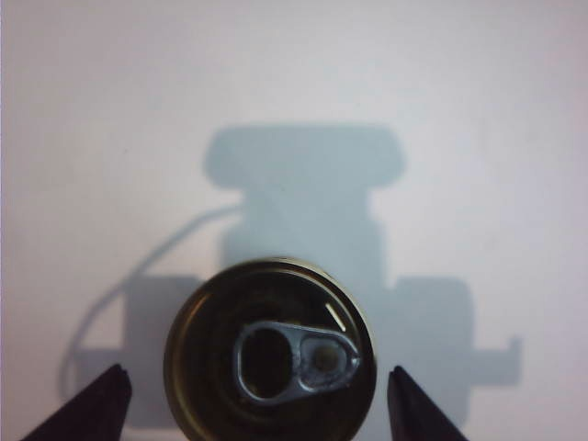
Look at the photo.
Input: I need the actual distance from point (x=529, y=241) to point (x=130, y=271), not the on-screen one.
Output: roughly 17.1 cm
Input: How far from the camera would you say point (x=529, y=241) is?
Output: roughly 17.8 cm
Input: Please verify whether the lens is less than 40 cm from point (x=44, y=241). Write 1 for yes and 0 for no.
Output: 1
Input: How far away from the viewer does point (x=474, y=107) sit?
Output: roughly 18.2 cm
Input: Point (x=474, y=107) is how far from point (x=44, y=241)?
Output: roughly 19.4 cm
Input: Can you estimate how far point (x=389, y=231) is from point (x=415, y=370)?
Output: roughly 5.9 cm
